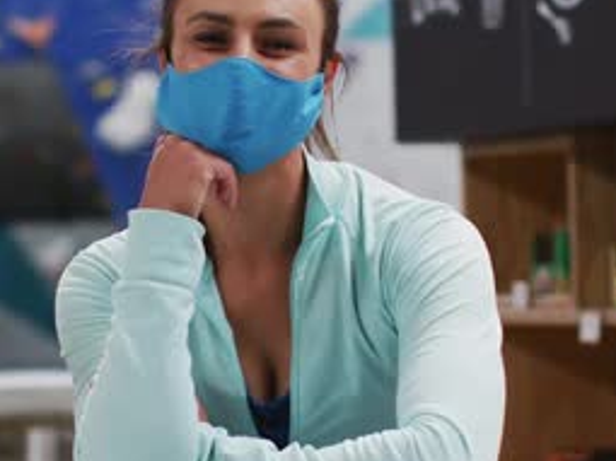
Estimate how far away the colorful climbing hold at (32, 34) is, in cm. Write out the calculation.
Opposite edges: (6, 27), (57, 27)
Actual size: about 20.5 cm
Size in the image = 57 - 6 = 51 px
Focal length: about 2010 px
Distance from the camera = focal length * actual size / size in the image = 2010 * 20.5 / 51 = 807.9 cm
